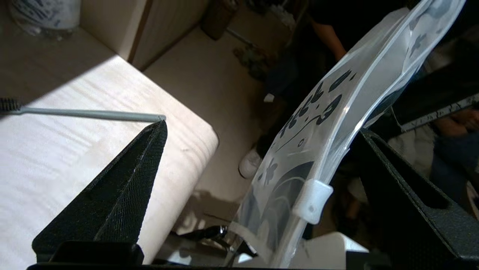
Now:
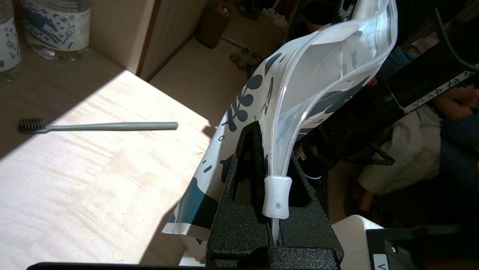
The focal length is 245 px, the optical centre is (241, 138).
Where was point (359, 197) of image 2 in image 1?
[347, 205]
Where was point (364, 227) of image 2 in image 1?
[345, 247]
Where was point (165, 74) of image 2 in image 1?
[163, 62]
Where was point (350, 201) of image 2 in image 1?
[337, 209]
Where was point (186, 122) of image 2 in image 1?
[174, 116]
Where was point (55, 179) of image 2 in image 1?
[25, 165]
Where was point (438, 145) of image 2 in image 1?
[430, 160]
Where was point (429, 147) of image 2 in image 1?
[421, 161]
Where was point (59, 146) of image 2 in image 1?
[33, 130]
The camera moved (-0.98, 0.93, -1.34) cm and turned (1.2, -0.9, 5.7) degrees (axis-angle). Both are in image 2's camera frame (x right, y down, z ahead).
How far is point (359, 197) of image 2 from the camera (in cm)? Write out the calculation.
Same point in image 1: (347, 205)
Lens distortion: small
With the camera's turn undone = (347, 205) rotated by (-1.2, 0.9, -5.7) degrees = (359, 200)
Shift in y = 200 - 197 = 3 px, too small to triangulate
Depth by eye: about 150.7 cm
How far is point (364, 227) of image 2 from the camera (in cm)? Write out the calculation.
Same point in image 1: (345, 247)
Lens distortion: small
With the camera's turn undone = (345, 247) rotated by (-1.2, 0.9, -5.7) degrees = (361, 243)
Shift in y = 243 - 227 = 16 px
Pixels from centre = 243 - 138 = 105 px
Depth = (focal length * move down - pixels from centre * move ahead) / shift = (245 * 0.93 - 105 * (-1.34)) / 16 = (227.85 - (-140.7)) / 16 = 368.55 / 16 = 23.0 cm
